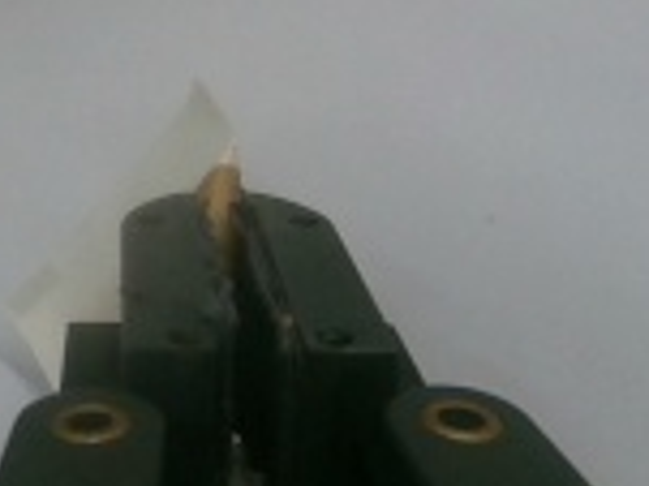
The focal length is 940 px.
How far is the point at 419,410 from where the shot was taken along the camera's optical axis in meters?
0.076

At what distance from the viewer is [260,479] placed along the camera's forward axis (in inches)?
3.34

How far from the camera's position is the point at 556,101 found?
19.4 cm

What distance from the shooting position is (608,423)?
0.152 meters

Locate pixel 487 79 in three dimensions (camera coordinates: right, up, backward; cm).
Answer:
(3.1, 3.2, -19.4)

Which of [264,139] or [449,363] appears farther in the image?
[264,139]

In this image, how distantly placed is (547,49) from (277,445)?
143 millimetres

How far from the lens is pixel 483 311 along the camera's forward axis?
16.1 cm

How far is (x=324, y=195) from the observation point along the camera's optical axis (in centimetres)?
17.0

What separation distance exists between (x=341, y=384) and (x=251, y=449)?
1.4 cm

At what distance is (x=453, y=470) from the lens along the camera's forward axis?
6.9cm

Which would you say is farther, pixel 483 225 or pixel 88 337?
pixel 483 225

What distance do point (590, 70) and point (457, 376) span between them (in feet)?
0.262

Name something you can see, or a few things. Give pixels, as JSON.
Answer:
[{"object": "small pale packet", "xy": [96, 260]}]

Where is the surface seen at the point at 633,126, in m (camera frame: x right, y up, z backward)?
(0.057, 0.022, -0.192)

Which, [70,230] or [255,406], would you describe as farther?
[70,230]

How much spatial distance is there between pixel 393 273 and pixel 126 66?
0.067m

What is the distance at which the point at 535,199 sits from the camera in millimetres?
177
